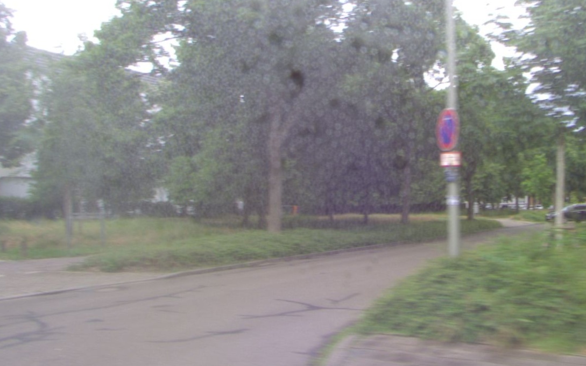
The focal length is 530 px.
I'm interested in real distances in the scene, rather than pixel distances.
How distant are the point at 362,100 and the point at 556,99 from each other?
480 inches

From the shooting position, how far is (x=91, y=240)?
1975 cm

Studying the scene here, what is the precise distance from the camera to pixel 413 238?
25168mm

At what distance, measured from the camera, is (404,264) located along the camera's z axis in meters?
14.0

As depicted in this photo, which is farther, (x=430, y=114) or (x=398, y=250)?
(x=430, y=114)

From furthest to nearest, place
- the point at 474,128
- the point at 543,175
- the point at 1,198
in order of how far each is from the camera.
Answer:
1. the point at 543,175
2. the point at 1,198
3. the point at 474,128

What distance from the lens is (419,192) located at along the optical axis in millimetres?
58331

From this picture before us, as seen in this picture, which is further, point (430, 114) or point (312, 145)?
point (430, 114)

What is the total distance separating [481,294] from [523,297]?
0.46 meters

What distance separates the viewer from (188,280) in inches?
477

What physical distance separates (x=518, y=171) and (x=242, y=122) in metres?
49.3

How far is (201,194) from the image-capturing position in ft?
85.7

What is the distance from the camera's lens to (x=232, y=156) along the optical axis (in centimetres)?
2602

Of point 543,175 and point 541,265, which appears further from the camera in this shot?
point 543,175

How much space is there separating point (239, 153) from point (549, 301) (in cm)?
2227

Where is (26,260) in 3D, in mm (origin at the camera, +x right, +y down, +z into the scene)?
(-7482, 2133, 15933)

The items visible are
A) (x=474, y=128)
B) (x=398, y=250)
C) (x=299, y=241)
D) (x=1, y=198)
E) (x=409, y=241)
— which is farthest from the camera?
(x=1, y=198)

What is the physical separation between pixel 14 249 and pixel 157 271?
251 inches

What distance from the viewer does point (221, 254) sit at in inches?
602

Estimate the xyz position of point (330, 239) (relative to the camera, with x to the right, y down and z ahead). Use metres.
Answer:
(1.41, 2.06, 19.67)

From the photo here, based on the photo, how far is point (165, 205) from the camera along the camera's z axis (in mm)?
50531

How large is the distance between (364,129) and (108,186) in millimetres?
24243

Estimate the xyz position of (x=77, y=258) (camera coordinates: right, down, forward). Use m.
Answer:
(-6.31, 2.17, 16.49)
